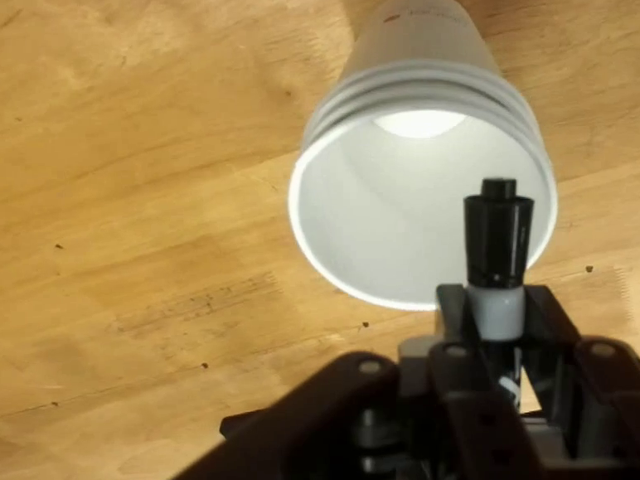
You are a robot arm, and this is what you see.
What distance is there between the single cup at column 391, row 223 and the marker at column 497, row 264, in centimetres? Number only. 10.8
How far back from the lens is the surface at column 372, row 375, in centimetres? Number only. 11.6
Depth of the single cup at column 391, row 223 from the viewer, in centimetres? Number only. 25.4
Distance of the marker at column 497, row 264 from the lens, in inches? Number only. 5.8
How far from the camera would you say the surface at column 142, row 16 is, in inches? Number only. 12.3
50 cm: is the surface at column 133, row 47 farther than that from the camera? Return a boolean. False
